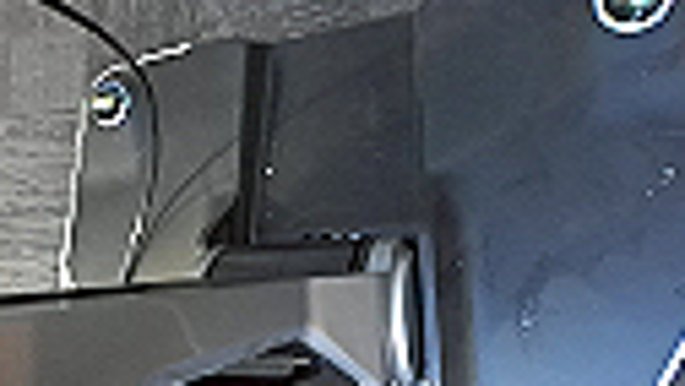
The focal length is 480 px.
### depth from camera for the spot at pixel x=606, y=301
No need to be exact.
Approximately 345 millimetres.

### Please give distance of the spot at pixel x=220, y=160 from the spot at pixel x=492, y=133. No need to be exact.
Best guess: 270 millimetres.

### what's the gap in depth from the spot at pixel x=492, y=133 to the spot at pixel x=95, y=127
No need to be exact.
Depth difference is 162 millimetres.

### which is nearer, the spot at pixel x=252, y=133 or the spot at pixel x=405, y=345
That would be the spot at pixel x=405, y=345.

